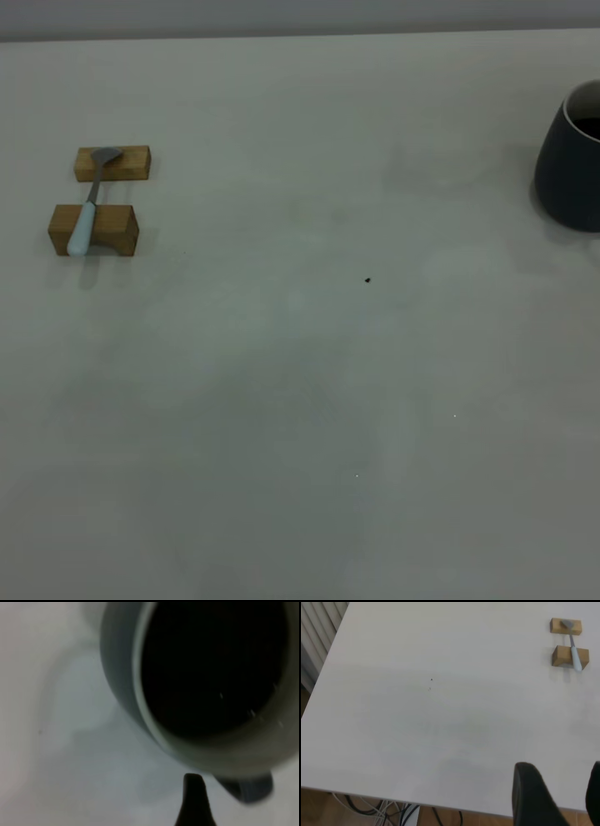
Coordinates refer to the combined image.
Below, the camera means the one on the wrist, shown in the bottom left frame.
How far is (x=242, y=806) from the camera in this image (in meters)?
0.249

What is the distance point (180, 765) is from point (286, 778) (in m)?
0.101

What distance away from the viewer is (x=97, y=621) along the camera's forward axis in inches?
6.91

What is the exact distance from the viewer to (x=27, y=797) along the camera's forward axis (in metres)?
0.201

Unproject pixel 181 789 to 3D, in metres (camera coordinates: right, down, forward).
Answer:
(0.028, 0.059, 0.229)

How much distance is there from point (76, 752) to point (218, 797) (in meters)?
0.124

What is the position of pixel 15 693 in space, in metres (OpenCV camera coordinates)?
(-0.082, -0.014, 0.178)

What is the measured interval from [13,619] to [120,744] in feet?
0.340

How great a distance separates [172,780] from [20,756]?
11.2 cm

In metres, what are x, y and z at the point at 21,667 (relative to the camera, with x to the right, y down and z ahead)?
(-0.076, -0.030, 0.174)

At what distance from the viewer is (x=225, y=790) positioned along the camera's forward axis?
9.45 inches

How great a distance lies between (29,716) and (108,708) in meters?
0.050

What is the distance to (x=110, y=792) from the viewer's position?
215mm

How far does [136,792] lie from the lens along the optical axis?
220 mm

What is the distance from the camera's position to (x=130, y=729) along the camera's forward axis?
20.3 centimetres

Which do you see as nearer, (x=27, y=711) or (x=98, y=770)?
(x=27, y=711)

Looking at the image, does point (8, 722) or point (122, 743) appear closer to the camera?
point (8, 722)

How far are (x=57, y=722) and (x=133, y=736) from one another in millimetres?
53

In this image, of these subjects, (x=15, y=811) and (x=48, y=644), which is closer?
(x=48, y=644)

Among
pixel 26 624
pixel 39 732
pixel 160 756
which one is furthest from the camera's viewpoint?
pixel 160 756

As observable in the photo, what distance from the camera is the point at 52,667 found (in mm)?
178

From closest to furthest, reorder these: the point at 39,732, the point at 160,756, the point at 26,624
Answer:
the point at 26,624 → the point at 39,732 → the point at 160,756

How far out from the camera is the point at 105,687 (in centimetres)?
18.9
